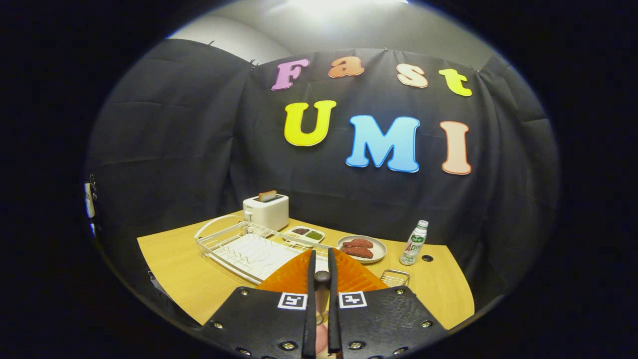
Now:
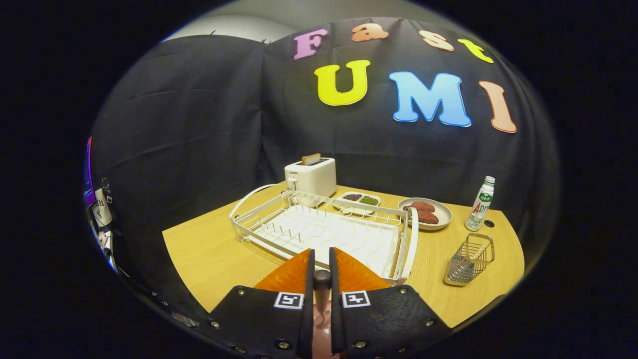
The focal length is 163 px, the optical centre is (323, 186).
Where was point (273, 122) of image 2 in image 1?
[241, 152]
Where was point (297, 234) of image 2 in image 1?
[246, 256]
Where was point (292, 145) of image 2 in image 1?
[255, 177]
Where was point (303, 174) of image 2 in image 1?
[258, 209]
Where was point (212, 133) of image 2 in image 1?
[187, 155]
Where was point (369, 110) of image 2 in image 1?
[326, 152]
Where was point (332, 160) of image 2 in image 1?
[285, 198]
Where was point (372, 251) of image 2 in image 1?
hidden
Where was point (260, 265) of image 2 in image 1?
[218, 277]
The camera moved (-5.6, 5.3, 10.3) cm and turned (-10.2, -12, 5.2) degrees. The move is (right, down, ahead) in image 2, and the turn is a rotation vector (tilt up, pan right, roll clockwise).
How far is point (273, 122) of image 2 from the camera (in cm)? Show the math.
Match in image 1: (241, 152)
Lens distortion: too large to triangulate
Estimated depth: about 91.9 cm
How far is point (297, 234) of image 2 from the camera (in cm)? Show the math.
Match in image 1: (246, 256)
Lens distortion: too large to triangulate
Estimated depth: about 39.3 cm
